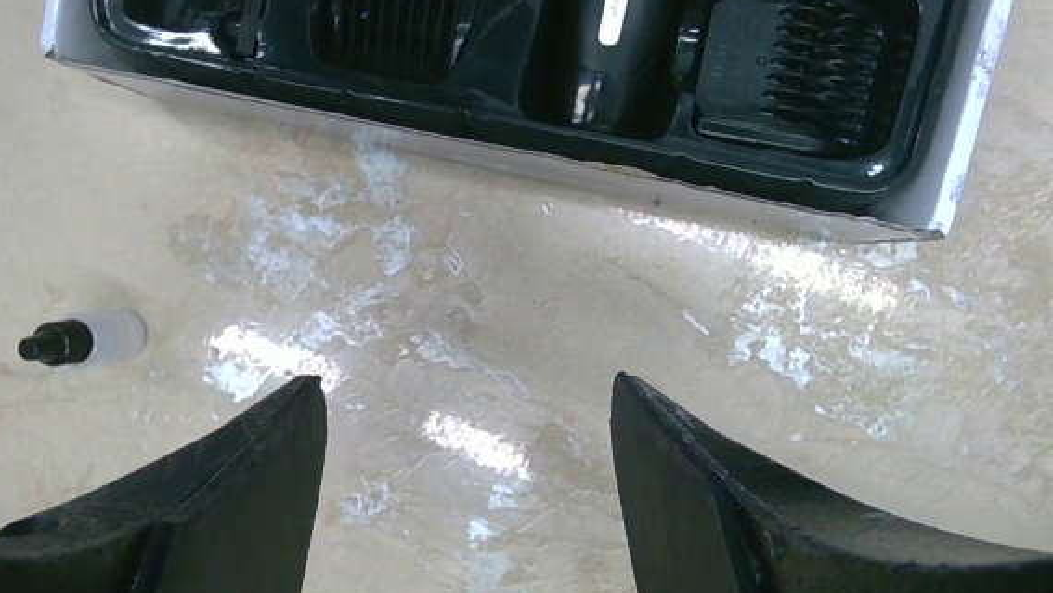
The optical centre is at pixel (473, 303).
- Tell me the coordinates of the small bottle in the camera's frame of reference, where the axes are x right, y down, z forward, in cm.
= (-13.7, 1.2, 26.7)
